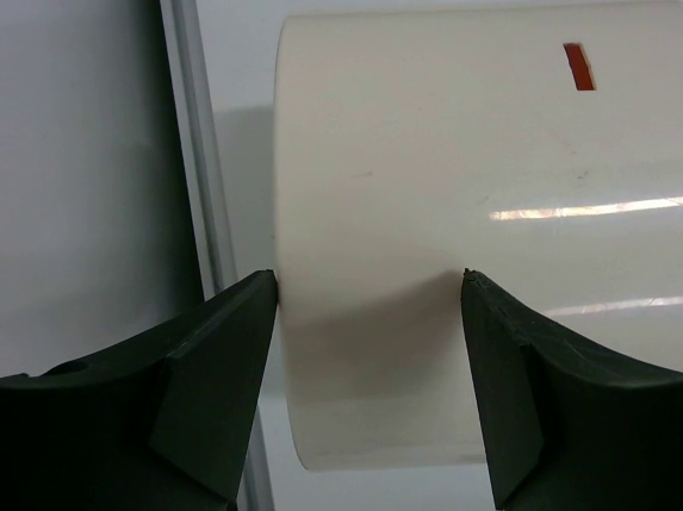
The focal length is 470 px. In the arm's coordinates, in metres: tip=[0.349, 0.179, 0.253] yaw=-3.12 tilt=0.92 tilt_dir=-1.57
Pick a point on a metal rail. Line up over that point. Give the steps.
Metal rail: at (197, 179)
Spot straight below the gripper: (364, 283)
Error right in the image ≈ -0.150 m
Error up in the image ≈ 0.072 m
Image right, in the arm's axes = (cos(yaw), sin(yaw)) = (cos(-3.12), sin(-3.12)) = (-1.000, -0.022)
Image up, in the arm's axes = (-sin(yaw), cos(yaw)) = (0.022, -1.000)
Move = error right × image right + error up × image up = -0.150 × (-1.000, -0.022) + 0.072 × (0.022, -1.000) = (0.152, -0.069) m
Goal = tip + move = (0.349, 0.179) + (0.152, -0.069) = (0.501, 0.110) m
Distance to move = √(0.152² + (-0.069)²) = 0.167 m
Lined up before moving (within 0.02 m)? 0.167 ≥ 0.02, so no
